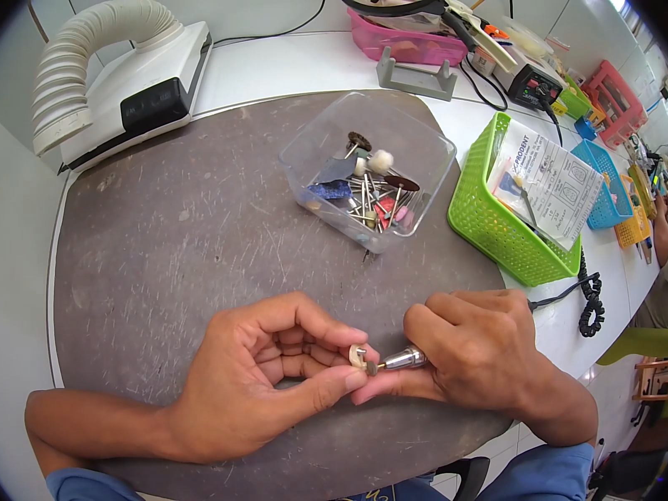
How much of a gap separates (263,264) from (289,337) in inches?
2.69

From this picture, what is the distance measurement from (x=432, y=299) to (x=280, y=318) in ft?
0.315

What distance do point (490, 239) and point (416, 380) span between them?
0.435 feet

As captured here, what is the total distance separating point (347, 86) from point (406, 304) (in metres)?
0.264

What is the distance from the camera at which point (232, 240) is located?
19.5cm

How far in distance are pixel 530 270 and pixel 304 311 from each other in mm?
201

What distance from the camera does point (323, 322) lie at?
0.420 ft

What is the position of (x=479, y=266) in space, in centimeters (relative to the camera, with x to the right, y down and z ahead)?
(13.1, 1.3, 20.5)

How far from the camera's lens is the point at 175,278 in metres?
0.181

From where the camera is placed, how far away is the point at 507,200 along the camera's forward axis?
18.9 centimetres

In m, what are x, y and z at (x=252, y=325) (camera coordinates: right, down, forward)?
(-0.041, 0.038, 0.121)

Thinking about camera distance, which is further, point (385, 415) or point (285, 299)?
point (385, 415)

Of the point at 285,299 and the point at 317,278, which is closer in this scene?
the point at 285,299

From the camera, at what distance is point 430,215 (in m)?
0.215

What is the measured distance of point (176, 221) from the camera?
0.646ft

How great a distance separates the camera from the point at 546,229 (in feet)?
0.577

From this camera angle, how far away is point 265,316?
125 mm

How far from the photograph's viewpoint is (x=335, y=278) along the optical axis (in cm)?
19.3

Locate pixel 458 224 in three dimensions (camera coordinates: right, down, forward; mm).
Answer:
(107, -23, 201)

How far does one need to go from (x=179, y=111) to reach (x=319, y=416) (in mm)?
298
